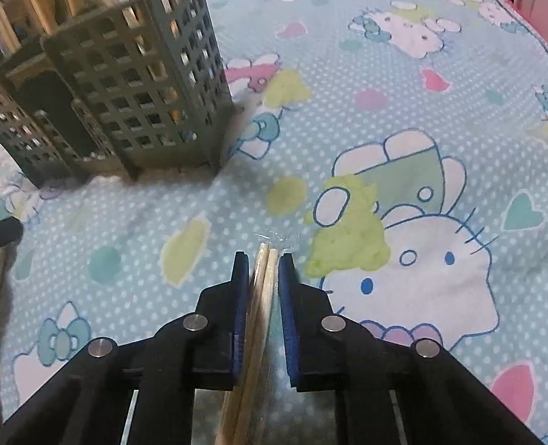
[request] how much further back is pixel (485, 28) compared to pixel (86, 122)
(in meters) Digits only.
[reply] 0.068
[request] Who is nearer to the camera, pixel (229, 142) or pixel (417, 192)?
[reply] pixel (417, 192)
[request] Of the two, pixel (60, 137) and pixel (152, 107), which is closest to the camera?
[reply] pixel (152, 107)
